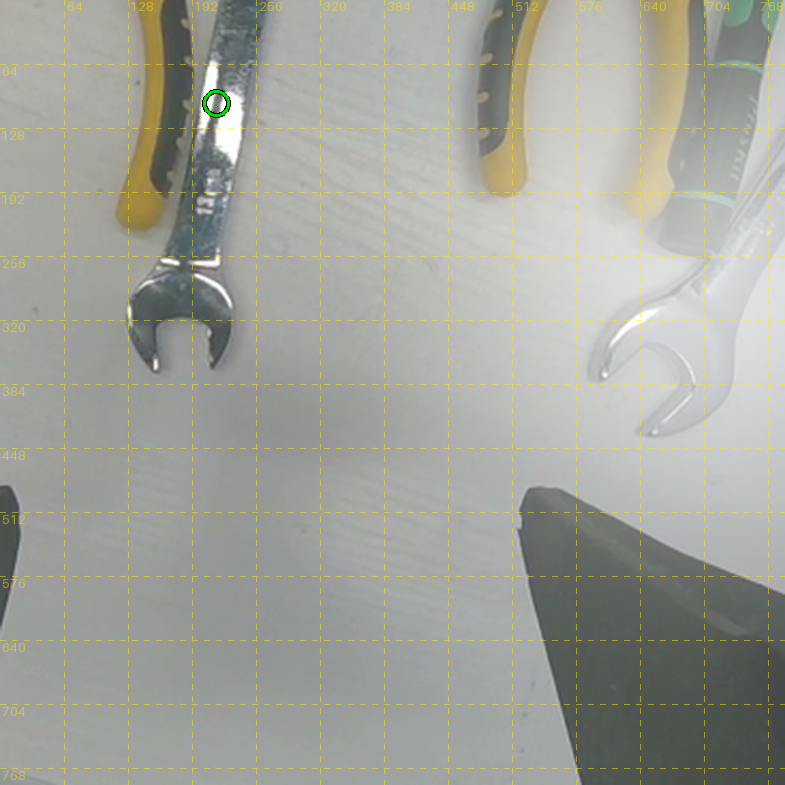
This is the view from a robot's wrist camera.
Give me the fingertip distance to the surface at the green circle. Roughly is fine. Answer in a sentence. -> It's 0.12 m.
